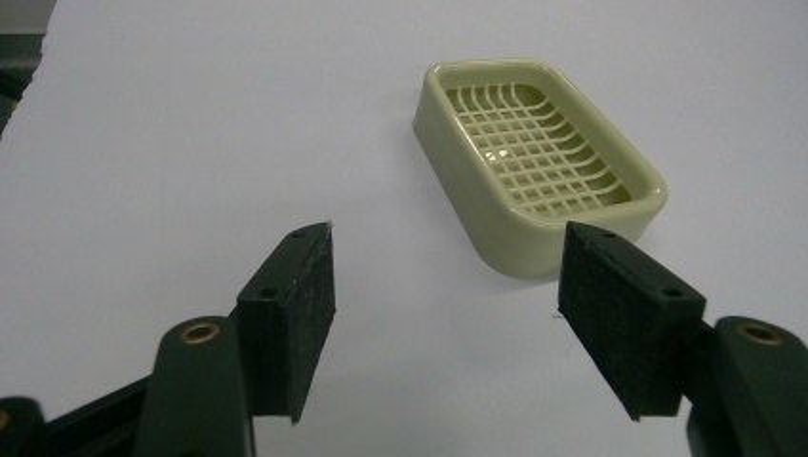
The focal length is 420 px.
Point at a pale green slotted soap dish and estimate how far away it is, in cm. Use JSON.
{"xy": [536, 166], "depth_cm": 20.5}
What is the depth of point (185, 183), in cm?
19.1
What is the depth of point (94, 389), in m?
0.132
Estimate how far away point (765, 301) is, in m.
0.191
